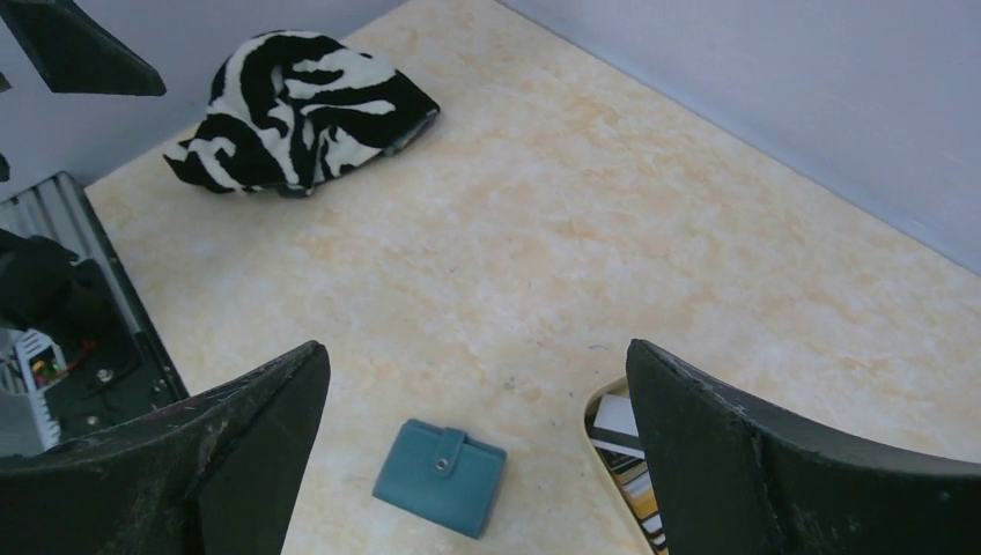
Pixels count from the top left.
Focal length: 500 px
Q1. Tell me how much farther the gripper must advance to line up with the wallet at [437, 482]. In millimeters, please. A rough figure will do.
A1. 72mm.

Q2. I'm aiming for the wallet at [437, 482]: left or right from here?
A2. Left.

